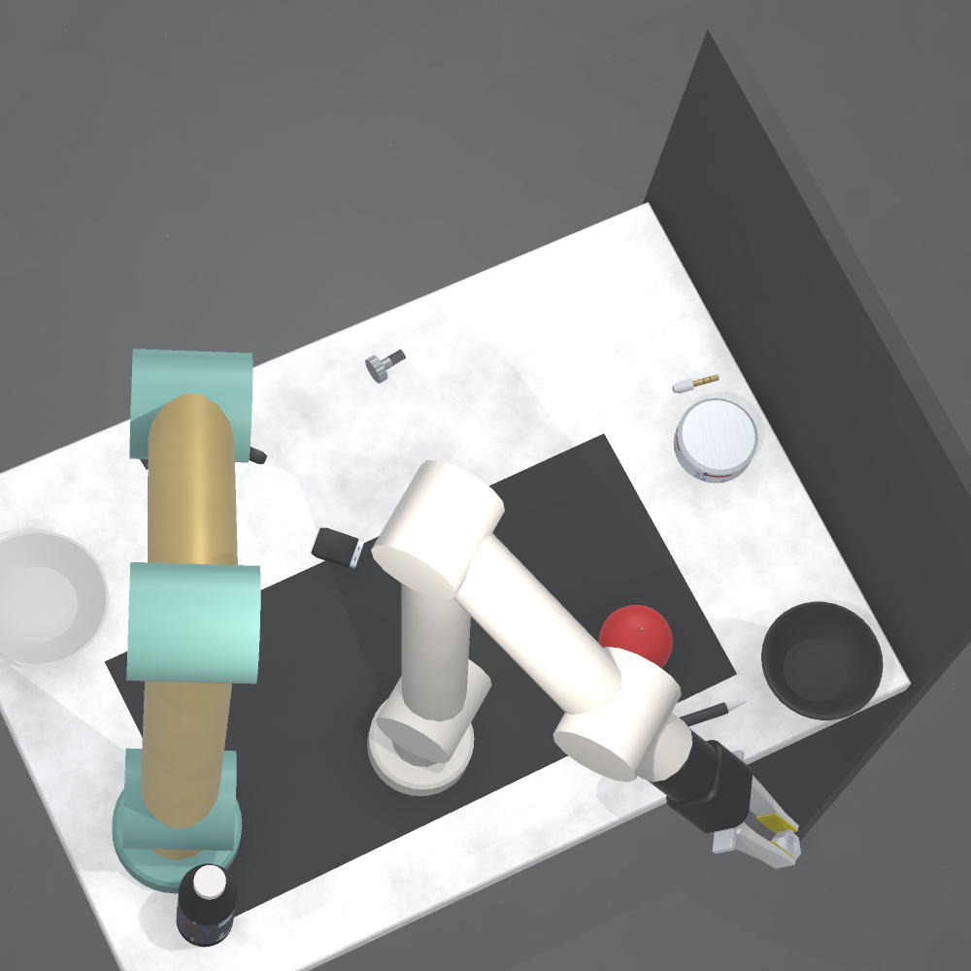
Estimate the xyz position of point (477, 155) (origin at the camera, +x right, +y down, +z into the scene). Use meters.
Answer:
(-0.011, -0.434, 4.321)

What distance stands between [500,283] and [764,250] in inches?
13.11

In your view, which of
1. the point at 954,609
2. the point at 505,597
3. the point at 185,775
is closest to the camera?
the point at 505,597

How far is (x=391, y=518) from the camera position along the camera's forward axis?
2.724 metres

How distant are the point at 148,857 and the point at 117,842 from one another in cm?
3.3

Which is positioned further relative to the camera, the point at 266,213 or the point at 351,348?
the point at 266,213

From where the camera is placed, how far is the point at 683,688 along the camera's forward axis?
3.356m

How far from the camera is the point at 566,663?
2767 millimetres

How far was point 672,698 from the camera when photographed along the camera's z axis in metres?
2.816

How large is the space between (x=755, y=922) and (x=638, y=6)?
4.120ft

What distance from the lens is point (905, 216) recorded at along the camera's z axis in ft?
14.303

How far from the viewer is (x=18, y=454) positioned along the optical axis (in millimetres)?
4112

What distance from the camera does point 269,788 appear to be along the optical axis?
3.274m

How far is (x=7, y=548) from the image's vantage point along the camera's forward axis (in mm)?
3308

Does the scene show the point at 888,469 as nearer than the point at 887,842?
Yes

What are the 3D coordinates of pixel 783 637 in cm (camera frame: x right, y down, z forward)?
(30.6, 15.6, 337.1)

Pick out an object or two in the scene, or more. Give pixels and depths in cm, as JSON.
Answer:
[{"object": "bowl", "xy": [821, 660], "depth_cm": 337.9}, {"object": "can", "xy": [716, 440], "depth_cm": 341.4}]

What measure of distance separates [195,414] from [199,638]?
27.7 centimetres
